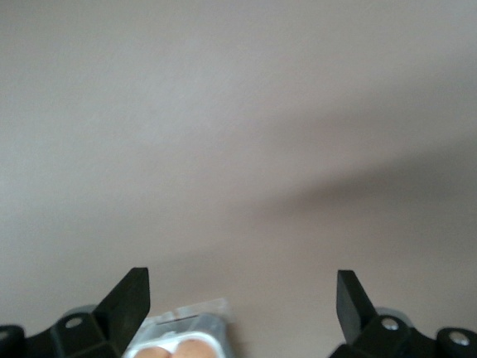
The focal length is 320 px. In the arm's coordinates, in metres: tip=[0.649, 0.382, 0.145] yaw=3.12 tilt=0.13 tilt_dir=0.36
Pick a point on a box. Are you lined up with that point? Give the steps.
Box: pixel (178, 338)
Going straight down, the gripper lands at: (272, 197)
Offset right in the picture ≈ -0.093 m
Offset up in the picture ≈ -0.139 m
Picture right, in the arm's axes = (cos(yaw), sin(yaw)) = (cos(3.12), sin(3.12)) = (-1.000, 0.022)
Picture up, in the arm's axes = (-sin(yaw), cos(yaw)) = (-0.022, -1.000)
Move = offset right · picture right + offset up · picture up = -0.093 · (-1.000, 0.022) + (-0.139) · (-0.022, -1.000) = (0.096, 0.137) m
New position = tip + move = (0.649, 0.382) + (0.096, 0.137) = (0.745, 0.519) m
Distance to move = √(0.096² + 0.137²) = 0.167 m
Lined up (within 0.02 m)? 0.167 ≥ 0.02, so no
